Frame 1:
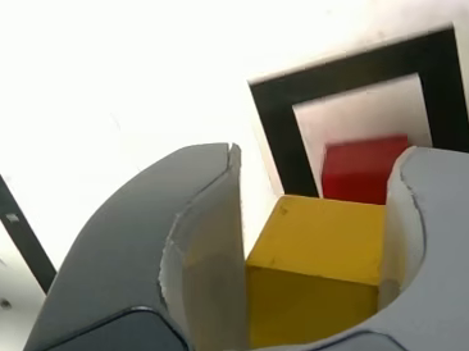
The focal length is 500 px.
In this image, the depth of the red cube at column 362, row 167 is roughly 0.23 meters.
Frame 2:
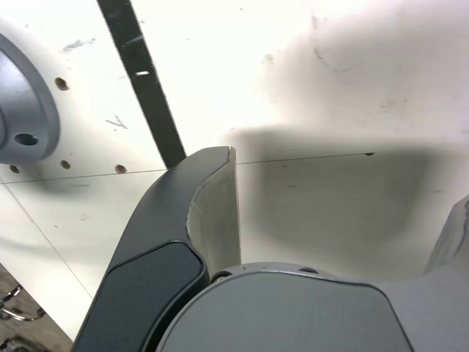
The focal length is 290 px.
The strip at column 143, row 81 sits 0.18 meters from the camera.
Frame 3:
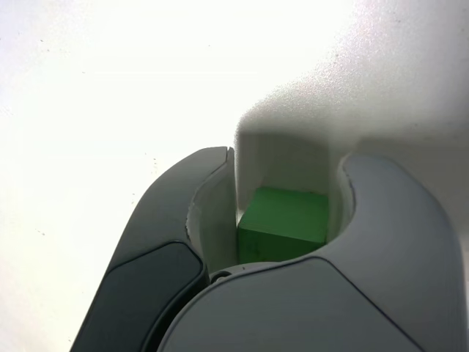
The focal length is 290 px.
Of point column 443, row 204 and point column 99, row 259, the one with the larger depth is point column 99, row 259.
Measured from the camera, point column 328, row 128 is 0.14 meters away.
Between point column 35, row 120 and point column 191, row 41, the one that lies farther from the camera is point column 35, row 120.
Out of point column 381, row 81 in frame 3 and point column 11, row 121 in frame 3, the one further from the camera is point column 11, row 121 in frame 3.
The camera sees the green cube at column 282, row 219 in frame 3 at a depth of 0.14 meters.
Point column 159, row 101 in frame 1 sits 0.27 meters from the camera.
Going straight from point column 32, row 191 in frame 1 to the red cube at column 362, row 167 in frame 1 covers 0.20 meters.
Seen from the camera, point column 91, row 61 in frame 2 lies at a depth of 0.18 meters.
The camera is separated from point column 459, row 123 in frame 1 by 0.24 meters.
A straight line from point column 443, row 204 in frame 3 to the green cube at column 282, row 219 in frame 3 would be 0.08 meters long.
